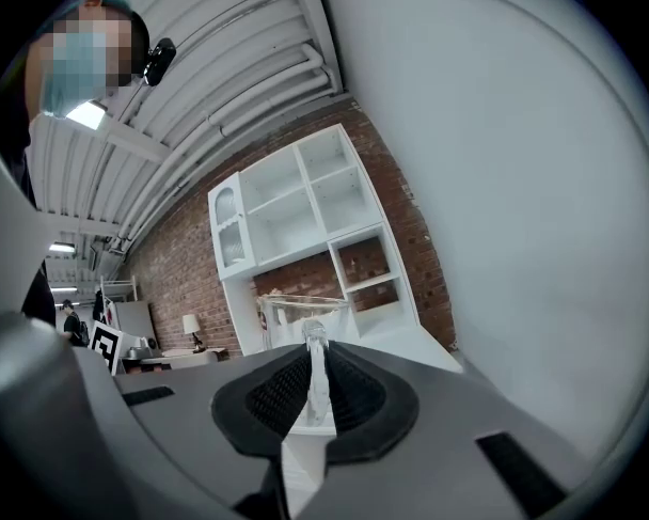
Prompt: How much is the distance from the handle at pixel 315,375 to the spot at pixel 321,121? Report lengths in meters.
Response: 1.72 m.

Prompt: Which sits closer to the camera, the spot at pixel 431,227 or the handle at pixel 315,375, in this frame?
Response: The handle at pixel 315,375.

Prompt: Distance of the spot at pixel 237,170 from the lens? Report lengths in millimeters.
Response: 1361 mm.

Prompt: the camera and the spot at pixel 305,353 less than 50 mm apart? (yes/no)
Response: No.

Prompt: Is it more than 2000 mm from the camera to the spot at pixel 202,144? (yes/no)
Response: No.

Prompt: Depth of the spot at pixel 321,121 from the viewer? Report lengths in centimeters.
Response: 119 cm.

